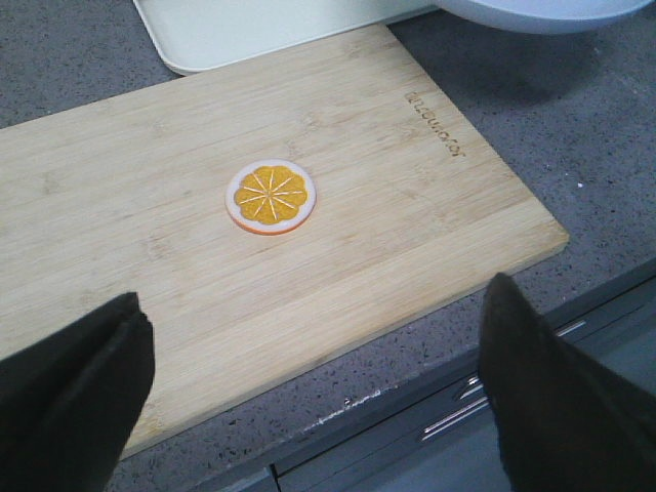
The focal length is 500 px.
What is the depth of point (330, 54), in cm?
40.3
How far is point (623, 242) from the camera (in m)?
0.322
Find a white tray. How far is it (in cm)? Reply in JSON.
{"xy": [199, 35], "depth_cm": 43.0}
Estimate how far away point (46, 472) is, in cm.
7.0
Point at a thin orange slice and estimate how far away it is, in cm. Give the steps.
Position in the image: (272, 194)
Edges: (226, 196), (315, 196)
Apparent size = 315 − 226 = 89 px
Physical size ≈ 5.6 cm
Depth = focal length × physical size ÷ apparent size = 500 × 5.6 ÷ 89 = 31.5 cm
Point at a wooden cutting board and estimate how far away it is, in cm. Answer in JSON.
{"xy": [115, 183], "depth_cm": 32.3}
